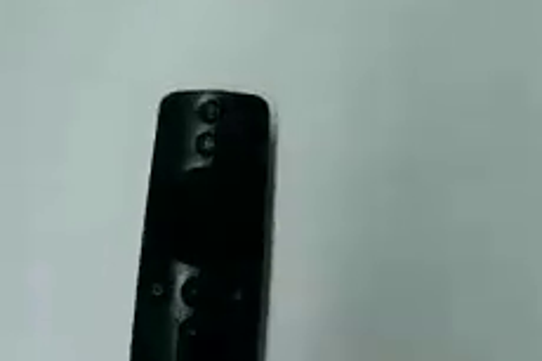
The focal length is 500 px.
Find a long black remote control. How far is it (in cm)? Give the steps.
Pixel: (201, 281)
Edges: (135, 323), (262, 334)
Span in pixels = √((262 − 135)² + (334 − 323)²) = 127 px
Physical span ≈ 3.8 cm
Distance from the camera = focal length × physical span / span in pixels = 500 × 3.8 / 127 = 15.0 cm
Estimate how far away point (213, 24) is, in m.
0.192
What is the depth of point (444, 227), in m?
0.162
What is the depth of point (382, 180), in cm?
16.8
